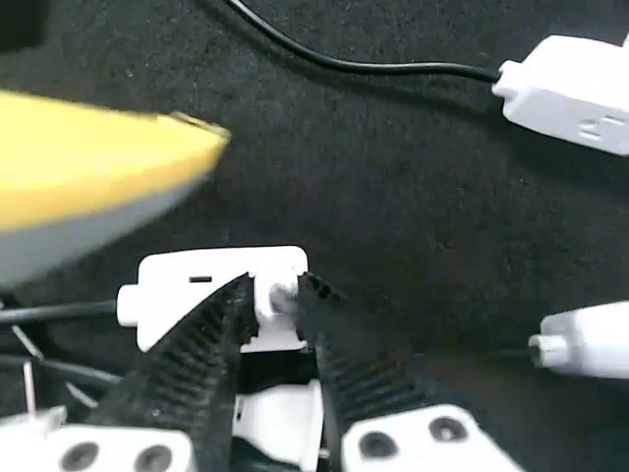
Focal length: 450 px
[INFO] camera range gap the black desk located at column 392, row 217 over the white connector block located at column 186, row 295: 2.1 centimetres.
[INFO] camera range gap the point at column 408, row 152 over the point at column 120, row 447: 7.9 centimetres.
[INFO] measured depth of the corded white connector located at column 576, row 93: 13.5 centimetres.
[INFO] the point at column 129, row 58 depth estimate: 15.7 centimetres.
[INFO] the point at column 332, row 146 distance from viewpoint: 15.2 centimetres.
